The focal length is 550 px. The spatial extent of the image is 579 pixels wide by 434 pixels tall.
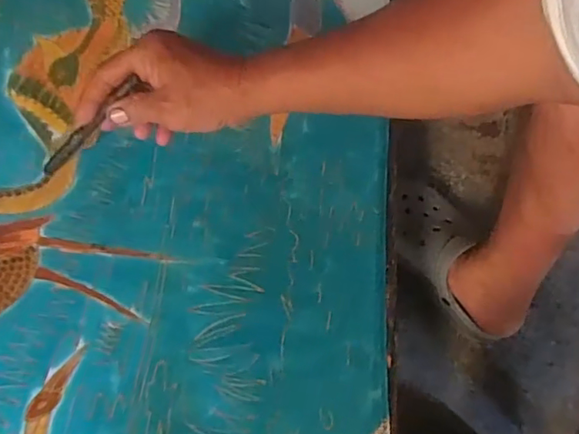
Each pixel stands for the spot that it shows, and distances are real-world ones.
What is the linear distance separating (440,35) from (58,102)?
0.377 m

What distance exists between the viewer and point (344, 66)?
38.9 centimetres

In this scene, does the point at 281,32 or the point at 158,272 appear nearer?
the point at 158,272

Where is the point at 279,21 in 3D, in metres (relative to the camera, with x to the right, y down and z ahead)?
(-0.012, -0.229, 0.647)

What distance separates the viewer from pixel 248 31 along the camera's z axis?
0.633m

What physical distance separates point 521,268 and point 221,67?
0.433 meters

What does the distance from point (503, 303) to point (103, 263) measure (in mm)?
479

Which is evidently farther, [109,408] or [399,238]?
[399,238]

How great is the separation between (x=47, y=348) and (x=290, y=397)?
0.691 ft

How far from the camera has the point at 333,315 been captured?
1.752 ft

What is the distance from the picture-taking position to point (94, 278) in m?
0.499

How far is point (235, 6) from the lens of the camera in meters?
0.636

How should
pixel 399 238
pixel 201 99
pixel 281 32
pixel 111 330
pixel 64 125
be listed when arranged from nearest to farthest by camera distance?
1. pixel 201 99
2. pixel 111 330
3. pixel 64 125
4. pixel 281 32
5. pixel 399 238

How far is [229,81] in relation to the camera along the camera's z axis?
0.427 meters

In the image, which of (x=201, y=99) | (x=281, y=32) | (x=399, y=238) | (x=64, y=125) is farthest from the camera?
(x=399, y=238)

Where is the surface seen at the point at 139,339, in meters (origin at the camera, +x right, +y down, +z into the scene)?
(-0.131, 0.108, 0.489)

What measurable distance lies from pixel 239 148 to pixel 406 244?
0.304m

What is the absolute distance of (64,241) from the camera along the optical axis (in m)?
0.506

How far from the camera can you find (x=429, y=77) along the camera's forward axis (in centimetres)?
36.4

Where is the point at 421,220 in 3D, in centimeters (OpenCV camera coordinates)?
(18.2, 0.5, 75.0)

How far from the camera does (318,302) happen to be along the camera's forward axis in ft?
1.756

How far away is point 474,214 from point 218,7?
0.449 m
